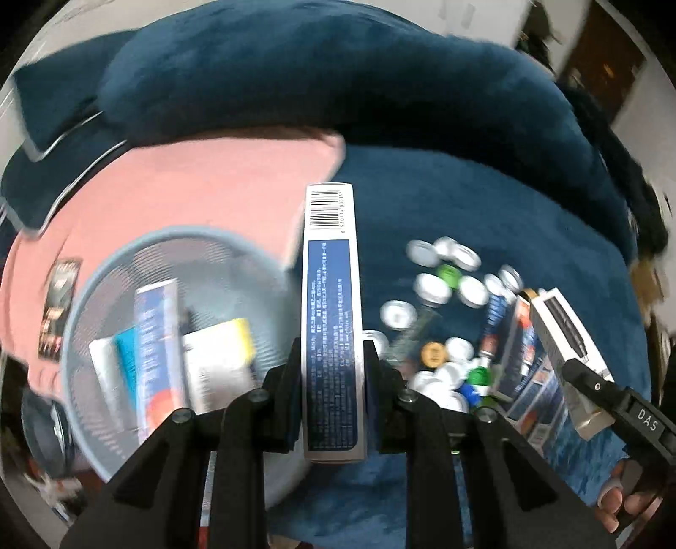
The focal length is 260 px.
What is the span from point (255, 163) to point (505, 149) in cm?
51.7

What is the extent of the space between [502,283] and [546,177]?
407 mm

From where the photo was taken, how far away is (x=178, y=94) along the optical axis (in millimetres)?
313

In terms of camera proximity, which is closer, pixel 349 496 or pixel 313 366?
pixel 313 366

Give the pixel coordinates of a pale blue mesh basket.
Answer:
(105, 270)

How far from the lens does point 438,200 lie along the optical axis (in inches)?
16.02

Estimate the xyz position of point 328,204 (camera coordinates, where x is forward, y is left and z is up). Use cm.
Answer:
(13.7, 0.5, 4.2)

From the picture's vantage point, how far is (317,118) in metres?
0.41

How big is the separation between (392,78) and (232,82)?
0.27 meters

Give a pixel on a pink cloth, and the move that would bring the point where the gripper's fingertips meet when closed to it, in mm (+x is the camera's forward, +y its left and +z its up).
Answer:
(190, 181), offset (213, 233, 194)

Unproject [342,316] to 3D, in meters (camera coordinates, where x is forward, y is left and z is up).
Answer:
(0.110, -0.002, -0.015)

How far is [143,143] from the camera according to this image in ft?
1.25

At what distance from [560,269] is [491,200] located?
202 millimetres

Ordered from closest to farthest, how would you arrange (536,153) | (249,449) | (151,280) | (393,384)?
(249,449) < (393,384) < (151,280) < (536,153)

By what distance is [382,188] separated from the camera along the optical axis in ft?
1.31

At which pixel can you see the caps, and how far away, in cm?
(430, 287), 27.9 cm

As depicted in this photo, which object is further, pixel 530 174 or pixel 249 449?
pixel 530 174

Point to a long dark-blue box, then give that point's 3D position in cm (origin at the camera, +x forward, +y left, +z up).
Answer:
(332, 296), at (11.3, 0.2, -0.6)

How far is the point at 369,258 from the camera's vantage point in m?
0.32

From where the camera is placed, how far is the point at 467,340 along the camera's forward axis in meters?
0.27

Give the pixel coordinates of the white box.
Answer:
[562,334]

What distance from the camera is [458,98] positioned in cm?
34.5
